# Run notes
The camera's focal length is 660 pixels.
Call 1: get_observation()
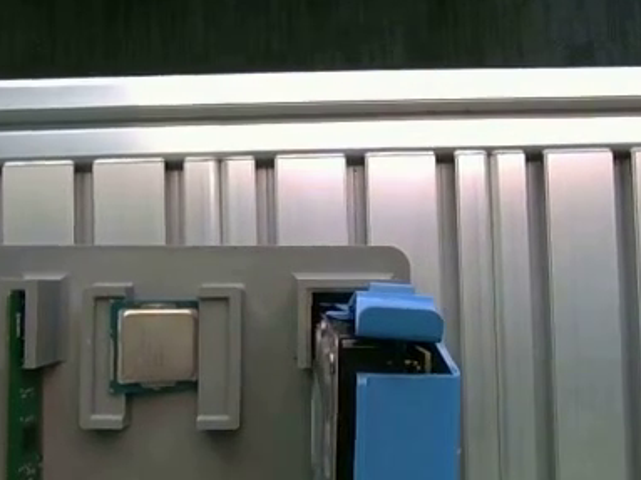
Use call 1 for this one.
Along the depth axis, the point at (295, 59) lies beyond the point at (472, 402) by 841 millimetres.
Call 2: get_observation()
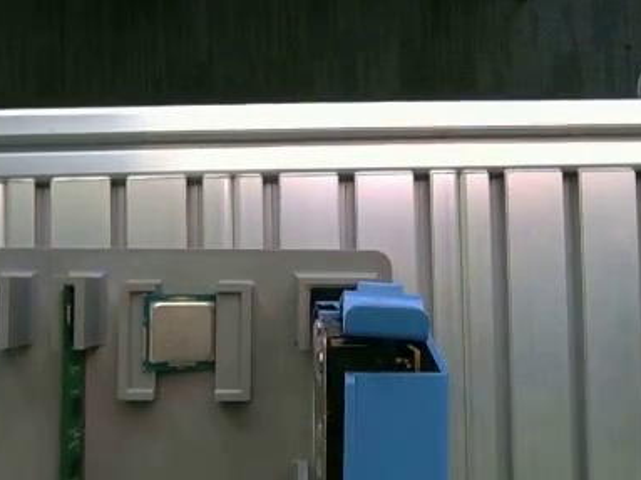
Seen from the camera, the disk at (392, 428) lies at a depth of 113 millimetres.
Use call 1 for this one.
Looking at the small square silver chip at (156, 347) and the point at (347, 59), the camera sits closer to the small square silver chip at (156, 347).
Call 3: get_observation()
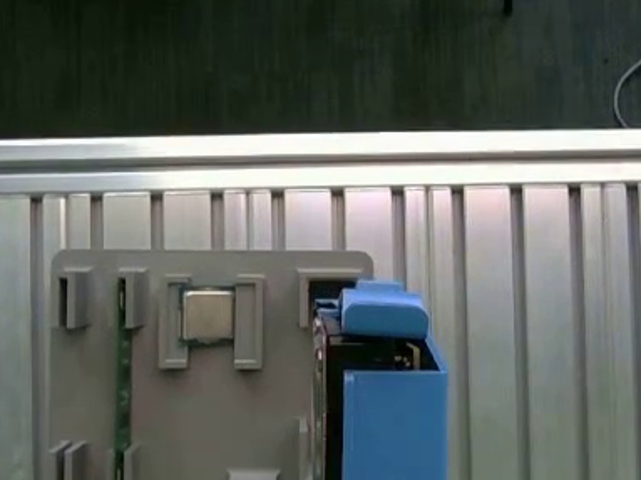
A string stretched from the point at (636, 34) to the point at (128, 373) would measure 1228 millimetres.
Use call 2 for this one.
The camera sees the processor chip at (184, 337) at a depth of 323 millimetres.
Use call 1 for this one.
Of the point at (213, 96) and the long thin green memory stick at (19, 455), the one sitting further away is the point at (213, 96).
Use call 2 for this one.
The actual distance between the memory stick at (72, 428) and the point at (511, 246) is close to 237 millimetres.
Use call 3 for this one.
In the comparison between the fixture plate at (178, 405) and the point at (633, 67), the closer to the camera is the fixture plate at (178, 405).
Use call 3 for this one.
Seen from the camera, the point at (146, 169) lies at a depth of 437 millimetres.
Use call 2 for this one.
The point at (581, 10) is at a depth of 1203 millimetres.
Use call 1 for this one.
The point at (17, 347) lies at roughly 252 millimetres from the camera.
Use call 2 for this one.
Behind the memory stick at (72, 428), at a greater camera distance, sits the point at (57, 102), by 852 millimetres.
